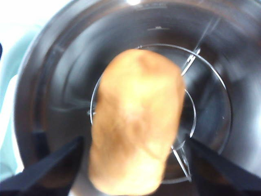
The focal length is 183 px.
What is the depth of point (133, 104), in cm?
9.5
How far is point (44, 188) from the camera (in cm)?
7.9
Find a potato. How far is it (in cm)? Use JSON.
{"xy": [136, 121], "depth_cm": 9.6}
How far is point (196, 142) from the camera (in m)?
0.108
